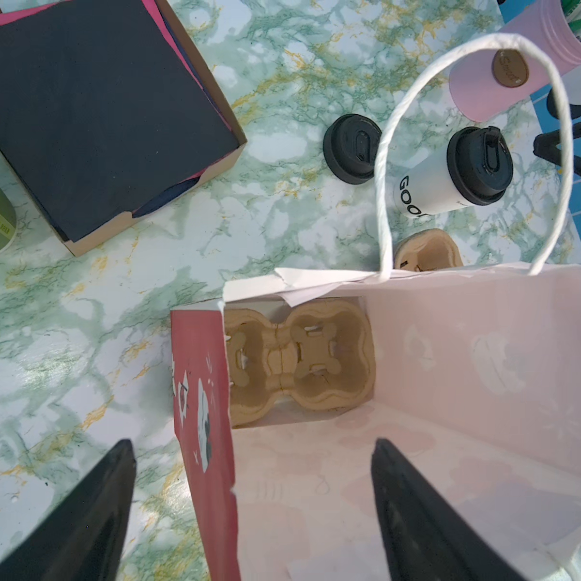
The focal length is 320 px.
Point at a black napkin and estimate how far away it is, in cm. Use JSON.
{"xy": [77, 119], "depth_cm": 30.8}
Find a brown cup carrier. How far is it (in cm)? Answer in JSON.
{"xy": [300, 357], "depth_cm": 35.6}
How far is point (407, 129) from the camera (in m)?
0.510
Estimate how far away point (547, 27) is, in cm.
42.0
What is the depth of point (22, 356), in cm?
31.1
